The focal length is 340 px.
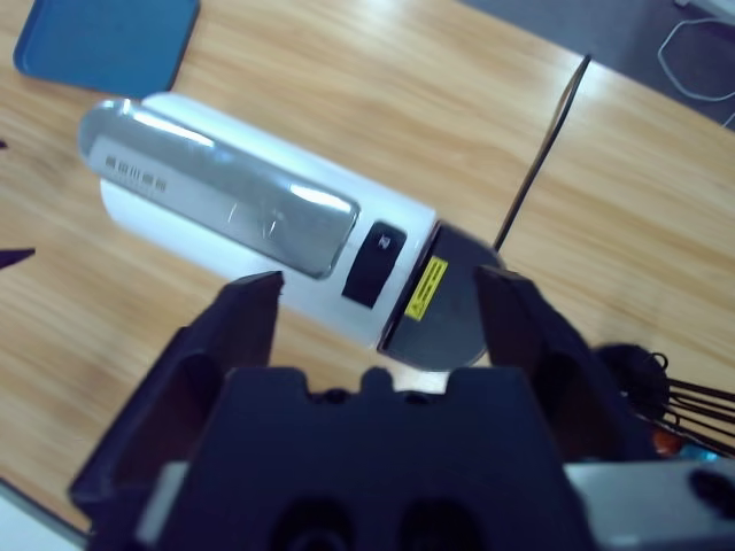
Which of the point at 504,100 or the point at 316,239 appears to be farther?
the point at 504,100

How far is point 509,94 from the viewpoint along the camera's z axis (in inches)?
16.27

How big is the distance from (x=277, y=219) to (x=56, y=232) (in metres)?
0.416

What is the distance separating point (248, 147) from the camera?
0.200 meters

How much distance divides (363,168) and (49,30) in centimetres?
47.3

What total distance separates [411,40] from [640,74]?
126.3 centimetres

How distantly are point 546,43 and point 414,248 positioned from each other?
0.408m

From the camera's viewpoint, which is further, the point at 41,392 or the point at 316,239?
the point at 41,392

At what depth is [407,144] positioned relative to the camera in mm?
414

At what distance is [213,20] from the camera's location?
16.76 inches

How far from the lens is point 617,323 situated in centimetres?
39.8

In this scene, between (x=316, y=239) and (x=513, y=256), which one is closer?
(x=316, y=239)

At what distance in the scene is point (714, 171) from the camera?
40.2cm

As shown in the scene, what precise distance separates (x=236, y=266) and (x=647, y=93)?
1.695 ft

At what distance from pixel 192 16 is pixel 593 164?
53.0cm

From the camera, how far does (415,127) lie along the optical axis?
41.5cm

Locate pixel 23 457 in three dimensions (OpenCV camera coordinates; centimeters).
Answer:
(-44.3, 20.9, 40.7)

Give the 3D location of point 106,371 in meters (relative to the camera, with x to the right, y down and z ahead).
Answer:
(-0.328, 0.097, 0.410)

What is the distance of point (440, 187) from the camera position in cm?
41.1

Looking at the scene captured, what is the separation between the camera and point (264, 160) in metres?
0.198

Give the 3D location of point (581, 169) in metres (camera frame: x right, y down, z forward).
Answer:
(0.245, -0.146, 0.407)
